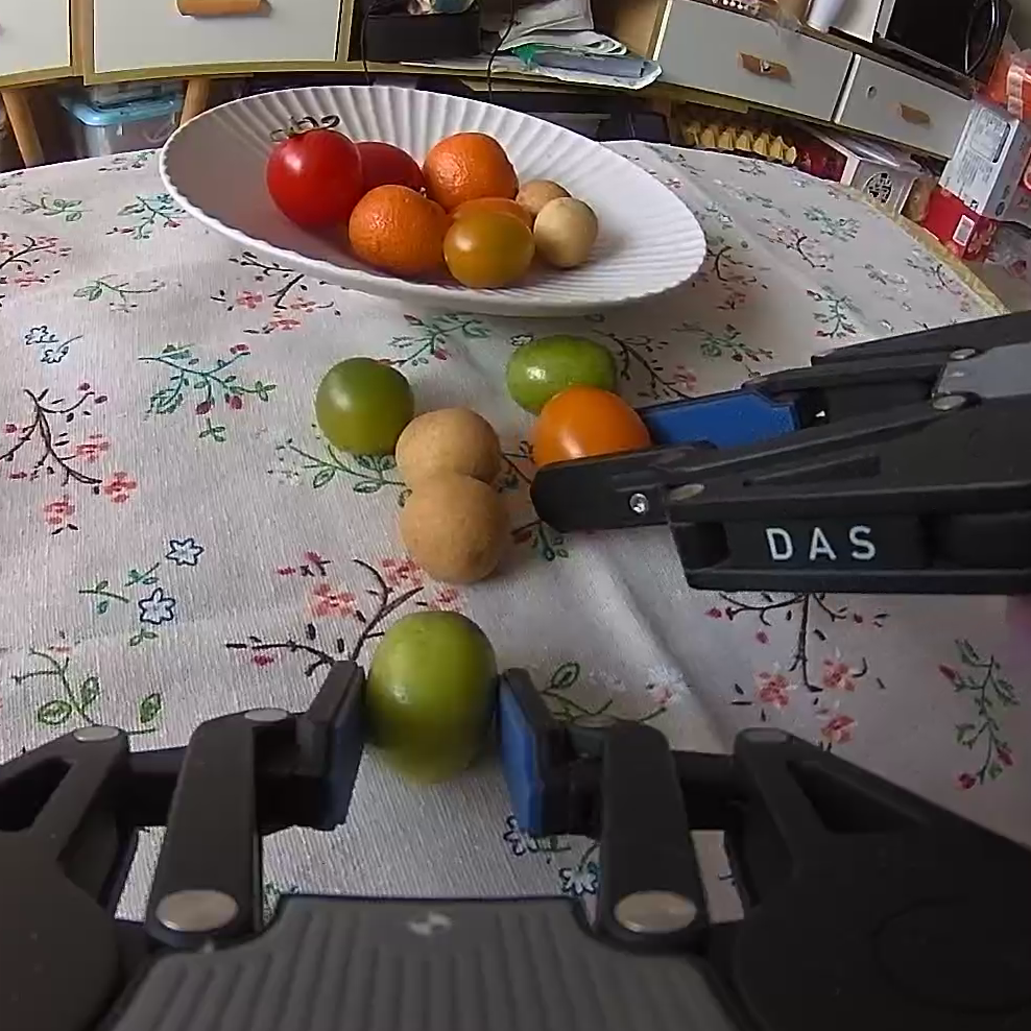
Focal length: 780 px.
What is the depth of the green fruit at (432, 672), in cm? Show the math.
True size ≈ 3.3 cm
Endpoints: (432, 612), (432, 784)
Apparent size = 784 - 612 = 172 px
Distance = focal length * true size / apparent size = 780 * 3.3 / 172 = 15.0 cm
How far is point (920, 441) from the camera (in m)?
0.111
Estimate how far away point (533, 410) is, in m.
0.233
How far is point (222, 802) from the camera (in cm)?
7.8
